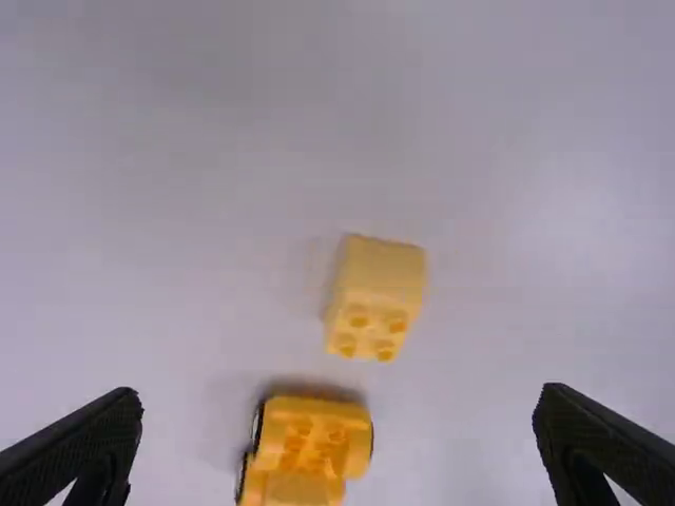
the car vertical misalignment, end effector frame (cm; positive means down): 9.2
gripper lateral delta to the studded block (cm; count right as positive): 1.3
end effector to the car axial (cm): 7.1
